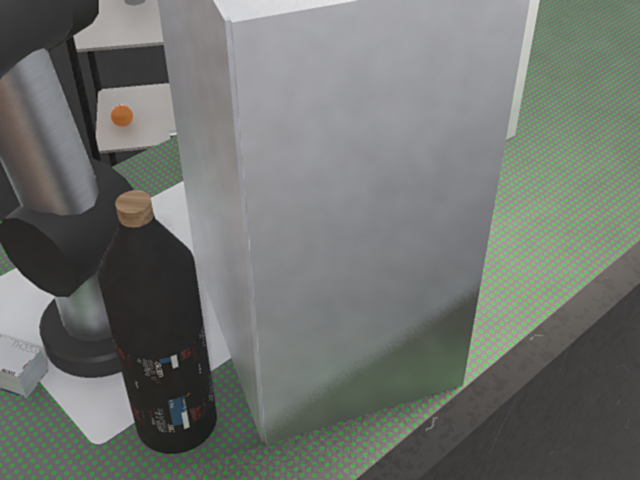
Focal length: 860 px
Question: What distance separates the bottle at pixel column 158, row 329 from the surface at column 491, row 197?
Answer: ~12.8 in

Question: Give me the depth of the surface at column 86, row 307.
Answer: ~36.9 in

Question: Out of the surface at column 259, row 149 and the surface at column 491, row 197, which one is the farther away?
Answer: the surface at column 491, row 197

Question: Going by depth from the camera, is the surface at column 120, row 154 the nearer one relative to the bottle at pixel column 158, row 329? Write 1 for yes and 0 for no.
Answer: 0

